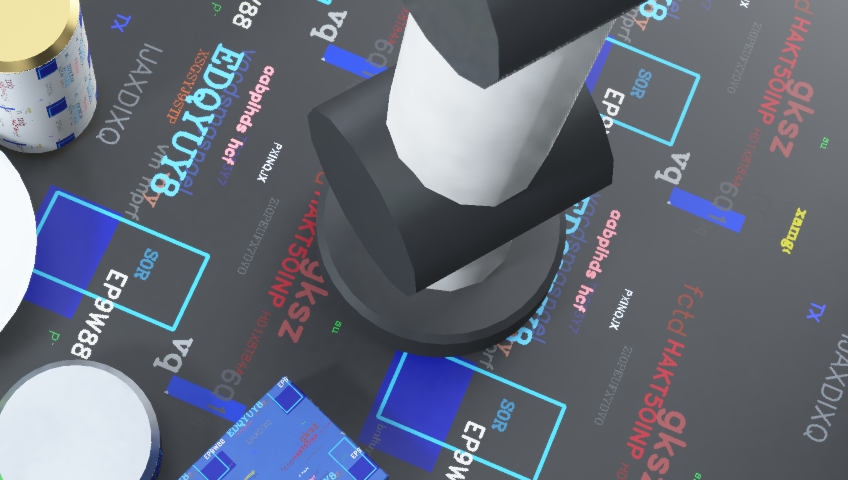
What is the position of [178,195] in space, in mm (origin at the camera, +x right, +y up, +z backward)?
(-130, 24, -1131)

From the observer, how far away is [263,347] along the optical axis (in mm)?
1109

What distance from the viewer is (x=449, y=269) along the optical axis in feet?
3.202

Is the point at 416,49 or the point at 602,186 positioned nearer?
the point at 416,49

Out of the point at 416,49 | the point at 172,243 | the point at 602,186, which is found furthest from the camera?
the point at 172,243

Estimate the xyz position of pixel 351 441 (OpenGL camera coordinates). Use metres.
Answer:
(-0.036, -0.101, -1.069)

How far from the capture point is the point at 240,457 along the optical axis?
3.485 feet

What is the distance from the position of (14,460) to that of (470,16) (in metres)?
0.457

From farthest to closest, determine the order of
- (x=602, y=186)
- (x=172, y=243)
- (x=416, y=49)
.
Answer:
(x=172, y=243), (x=602, y=186), (x=416, y=49)

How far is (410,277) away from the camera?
97.1 cm

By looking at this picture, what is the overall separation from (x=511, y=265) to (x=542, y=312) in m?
0.043

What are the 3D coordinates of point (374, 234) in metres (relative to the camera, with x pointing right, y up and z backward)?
(-0.023, 0.003, -0.995)

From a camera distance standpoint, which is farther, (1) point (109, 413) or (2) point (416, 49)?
(1) point (109, 413)

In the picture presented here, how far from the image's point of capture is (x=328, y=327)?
1115 mm

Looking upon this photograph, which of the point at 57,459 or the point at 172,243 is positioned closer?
the point at 57,459

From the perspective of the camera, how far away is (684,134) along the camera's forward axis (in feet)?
3.811

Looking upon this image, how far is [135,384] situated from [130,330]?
0.159ft

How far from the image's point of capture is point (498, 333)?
1091mm

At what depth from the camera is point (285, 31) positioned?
1.164m

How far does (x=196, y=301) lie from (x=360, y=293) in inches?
3.61

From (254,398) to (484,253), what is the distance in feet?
0.595

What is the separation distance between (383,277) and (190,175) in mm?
126

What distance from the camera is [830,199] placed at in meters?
1.156
